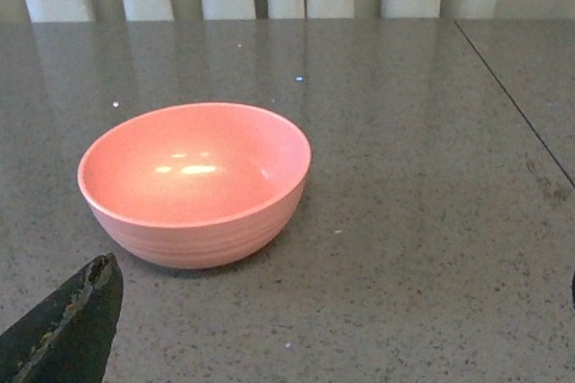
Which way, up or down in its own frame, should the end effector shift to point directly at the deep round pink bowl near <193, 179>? down
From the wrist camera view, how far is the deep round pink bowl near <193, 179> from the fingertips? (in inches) approximately 11.7 in
